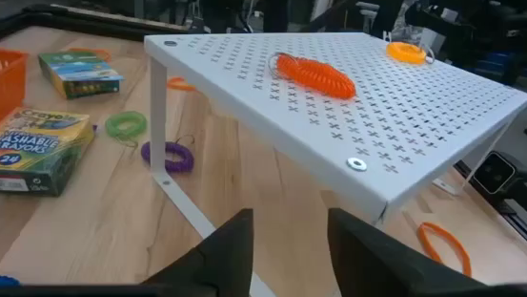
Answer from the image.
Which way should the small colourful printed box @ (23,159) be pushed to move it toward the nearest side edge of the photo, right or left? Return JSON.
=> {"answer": "left"}
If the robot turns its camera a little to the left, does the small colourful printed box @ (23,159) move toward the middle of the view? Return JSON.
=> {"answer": "yes"}
